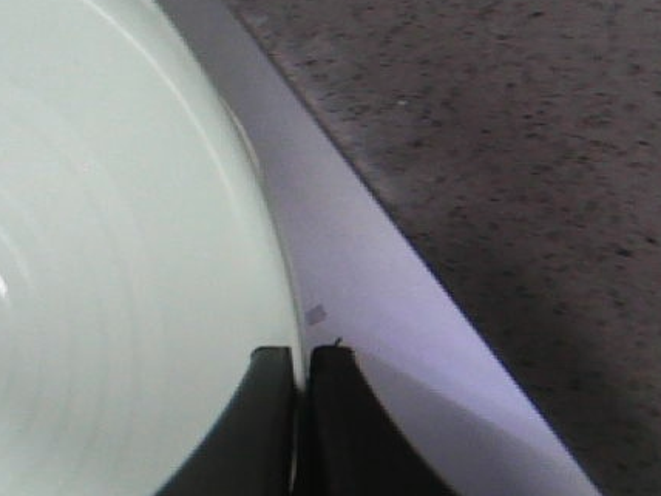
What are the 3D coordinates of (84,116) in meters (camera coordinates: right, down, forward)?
(-0.043, -0.023, 0.132)

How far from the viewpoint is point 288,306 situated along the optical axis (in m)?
0.12

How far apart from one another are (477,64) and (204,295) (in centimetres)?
16.4

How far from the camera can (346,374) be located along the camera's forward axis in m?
0.10

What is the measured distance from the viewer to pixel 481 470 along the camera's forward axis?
0.21 meters

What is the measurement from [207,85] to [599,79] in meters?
0.16

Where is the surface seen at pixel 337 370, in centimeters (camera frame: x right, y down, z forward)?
(0.1, 1.7, 10.7)

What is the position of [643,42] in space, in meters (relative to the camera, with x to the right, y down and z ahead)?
(0.097, -0.064, 0.240)

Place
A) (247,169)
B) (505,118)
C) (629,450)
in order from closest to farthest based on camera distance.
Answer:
(247,169) < (629,450) < (505,118)

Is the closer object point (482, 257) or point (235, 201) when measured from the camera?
point (235, 201)

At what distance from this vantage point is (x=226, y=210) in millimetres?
127

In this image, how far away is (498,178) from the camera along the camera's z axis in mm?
249

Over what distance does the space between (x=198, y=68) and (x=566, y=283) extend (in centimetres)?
14.7

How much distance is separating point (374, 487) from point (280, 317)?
0.163 ft

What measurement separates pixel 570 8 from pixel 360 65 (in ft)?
0.23

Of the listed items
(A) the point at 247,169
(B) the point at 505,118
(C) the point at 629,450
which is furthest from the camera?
(B) the point at 505,118

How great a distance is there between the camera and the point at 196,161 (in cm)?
12.7

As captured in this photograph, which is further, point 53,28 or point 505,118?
point 505,118

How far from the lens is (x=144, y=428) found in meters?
0.14

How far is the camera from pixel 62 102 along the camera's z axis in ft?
0.43

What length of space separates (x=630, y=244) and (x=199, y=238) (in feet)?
0.50

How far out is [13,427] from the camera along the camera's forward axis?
0.14m

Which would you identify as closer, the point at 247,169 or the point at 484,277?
the point at 247,169
